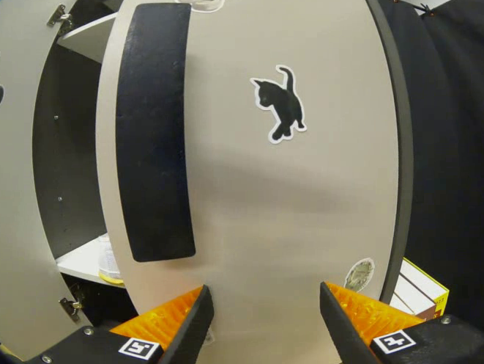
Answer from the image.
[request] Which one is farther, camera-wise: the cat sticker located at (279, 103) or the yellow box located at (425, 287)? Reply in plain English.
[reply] Between the cat sticker located at (279, 103) and the yellow box located at (425, 287), the greater distance from the camera belongs to the yellow box.
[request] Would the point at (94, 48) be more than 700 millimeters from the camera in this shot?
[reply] No.
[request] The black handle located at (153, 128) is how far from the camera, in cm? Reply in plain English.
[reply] Looking through the camera, the black handle located at (153, 128) is about 10.8 centimeters away.
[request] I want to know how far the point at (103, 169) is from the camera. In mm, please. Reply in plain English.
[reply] In camera coordinates, the point at (103, 169) has a depth of 114 millimeters.
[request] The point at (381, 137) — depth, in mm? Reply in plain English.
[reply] Looking through the camera, the point at (381, 137) is about 161 millimeters away.
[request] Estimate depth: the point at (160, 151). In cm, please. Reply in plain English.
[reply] The point at (160, 151) has a depth from the camera of 11.1 centimeters.
